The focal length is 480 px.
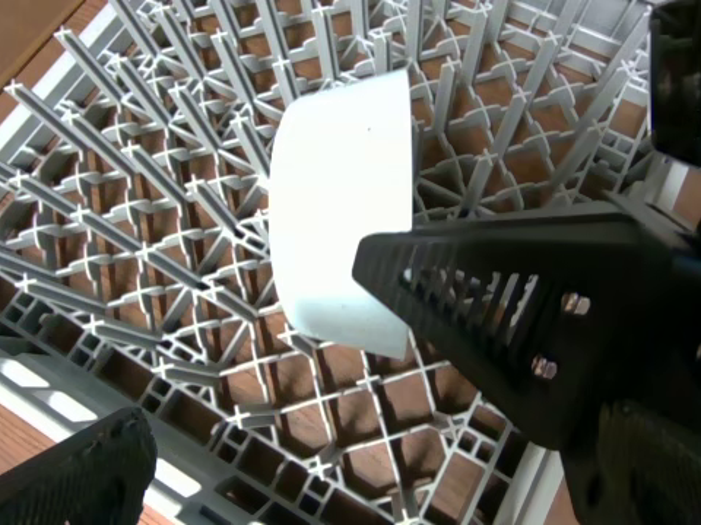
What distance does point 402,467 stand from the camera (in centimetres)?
32.7

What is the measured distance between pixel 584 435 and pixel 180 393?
0.989 ft

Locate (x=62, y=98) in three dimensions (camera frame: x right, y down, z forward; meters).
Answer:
(-0.260, -0.148, 0.435)

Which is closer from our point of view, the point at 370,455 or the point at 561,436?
the point at 561,436

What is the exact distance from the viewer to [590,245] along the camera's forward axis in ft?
0.367

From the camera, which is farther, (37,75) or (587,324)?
(37,75)

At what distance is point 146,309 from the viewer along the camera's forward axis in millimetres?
363

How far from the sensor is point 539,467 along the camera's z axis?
25.0 centimetres

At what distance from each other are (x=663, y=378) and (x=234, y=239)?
319 millimetres

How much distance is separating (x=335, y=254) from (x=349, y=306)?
0.020 meters

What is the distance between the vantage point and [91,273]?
0.377m

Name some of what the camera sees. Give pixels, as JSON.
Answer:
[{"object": "light blue bowl", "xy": [342, 204]}]

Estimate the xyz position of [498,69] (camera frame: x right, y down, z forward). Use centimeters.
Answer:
(13.0, -16.9, 40.8)

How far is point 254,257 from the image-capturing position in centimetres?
37.9

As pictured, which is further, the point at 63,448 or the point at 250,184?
the point at 250,184

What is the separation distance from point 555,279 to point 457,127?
0.315 meters

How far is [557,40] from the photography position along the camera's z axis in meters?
0.392

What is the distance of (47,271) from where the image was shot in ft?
1.236
